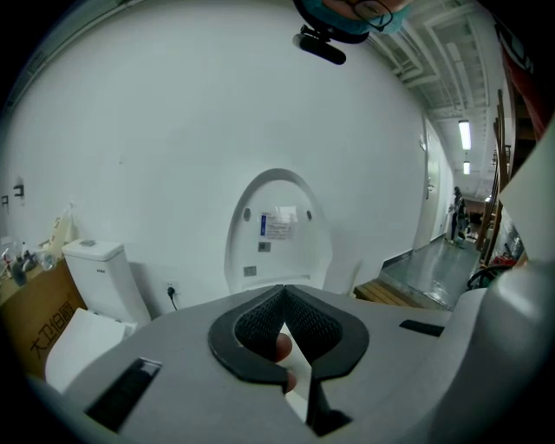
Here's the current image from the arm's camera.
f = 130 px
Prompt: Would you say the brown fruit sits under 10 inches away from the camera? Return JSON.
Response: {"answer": null}

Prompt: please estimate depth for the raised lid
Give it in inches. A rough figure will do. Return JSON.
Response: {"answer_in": 21}

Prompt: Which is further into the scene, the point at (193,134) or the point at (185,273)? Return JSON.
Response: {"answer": "point at (185,273)"}

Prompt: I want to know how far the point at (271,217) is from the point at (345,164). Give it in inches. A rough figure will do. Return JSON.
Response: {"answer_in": 20}

